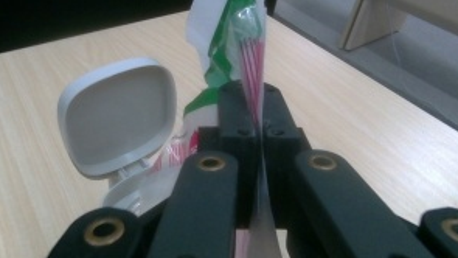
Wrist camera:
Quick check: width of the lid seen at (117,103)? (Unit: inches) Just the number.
2.9

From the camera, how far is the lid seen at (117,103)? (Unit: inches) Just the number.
8.0

